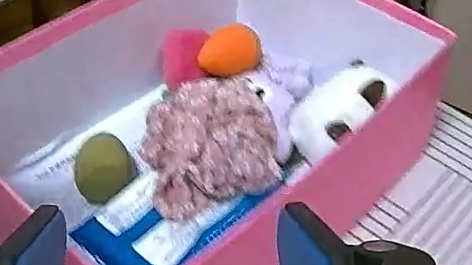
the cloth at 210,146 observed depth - 39.2 cm
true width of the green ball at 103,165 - 4.3 cm
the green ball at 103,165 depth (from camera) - 43.3 cm
